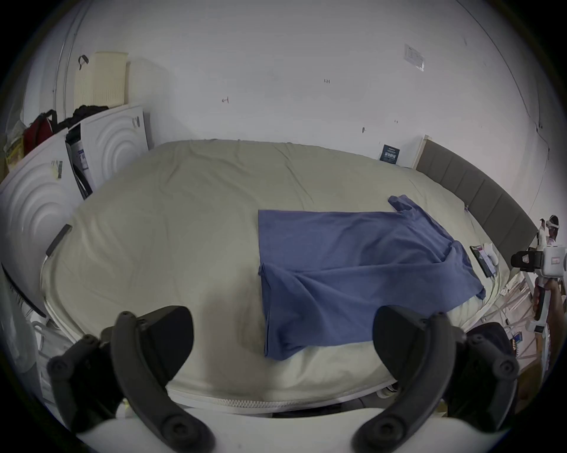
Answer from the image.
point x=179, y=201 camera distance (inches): 15.4
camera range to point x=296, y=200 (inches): 17.8
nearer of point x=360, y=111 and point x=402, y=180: point x=402, y=180
